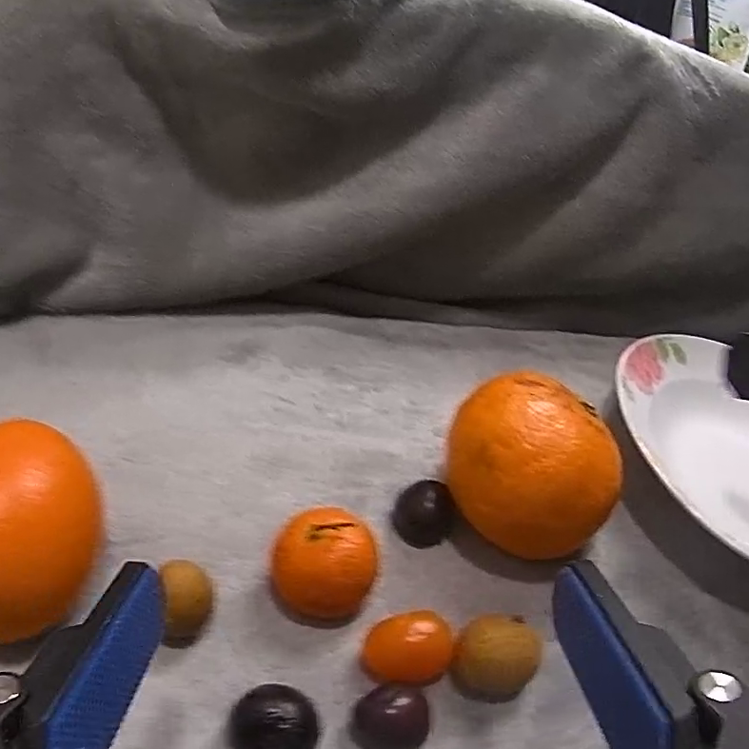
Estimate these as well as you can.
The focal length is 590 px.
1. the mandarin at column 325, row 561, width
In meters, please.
0.036 m
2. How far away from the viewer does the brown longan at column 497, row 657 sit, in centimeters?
16.4 cm
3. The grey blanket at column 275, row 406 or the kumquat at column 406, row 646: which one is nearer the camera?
the kumquat
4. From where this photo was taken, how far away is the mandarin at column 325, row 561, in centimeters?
17.7 cm
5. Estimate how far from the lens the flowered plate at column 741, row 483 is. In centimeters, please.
25.7 cm
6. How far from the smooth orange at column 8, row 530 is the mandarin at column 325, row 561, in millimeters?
96 mm
